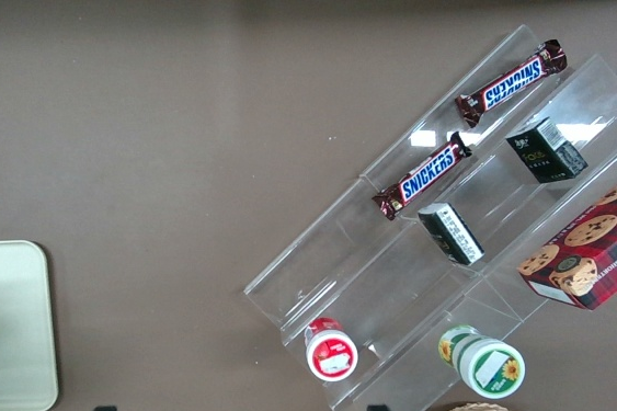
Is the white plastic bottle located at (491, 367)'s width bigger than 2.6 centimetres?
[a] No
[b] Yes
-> b
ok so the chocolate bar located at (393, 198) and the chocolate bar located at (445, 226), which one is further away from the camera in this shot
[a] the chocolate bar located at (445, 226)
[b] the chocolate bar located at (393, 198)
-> b
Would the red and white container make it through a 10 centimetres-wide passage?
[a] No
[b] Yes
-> b
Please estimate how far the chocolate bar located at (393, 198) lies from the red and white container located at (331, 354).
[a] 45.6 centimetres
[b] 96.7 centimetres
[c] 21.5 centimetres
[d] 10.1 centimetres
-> c
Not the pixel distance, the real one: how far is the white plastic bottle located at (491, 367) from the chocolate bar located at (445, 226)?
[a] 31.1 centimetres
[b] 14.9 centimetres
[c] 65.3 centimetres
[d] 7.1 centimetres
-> b
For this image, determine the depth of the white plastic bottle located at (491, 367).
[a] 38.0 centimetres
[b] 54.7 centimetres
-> a
